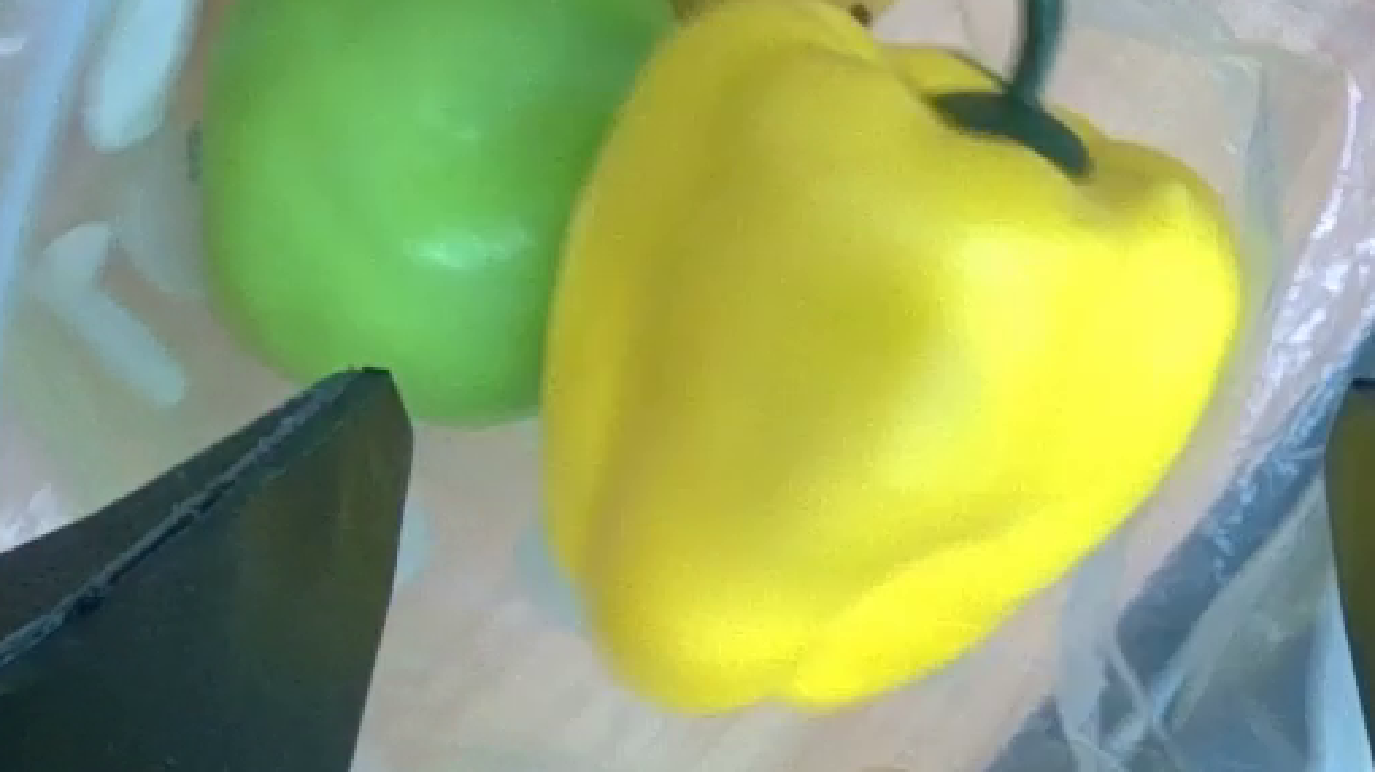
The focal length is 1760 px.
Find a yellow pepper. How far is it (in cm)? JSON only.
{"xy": [871, 365], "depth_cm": 18.1}
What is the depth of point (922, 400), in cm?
18.1
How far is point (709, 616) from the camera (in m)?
0.197
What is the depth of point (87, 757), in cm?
8.8
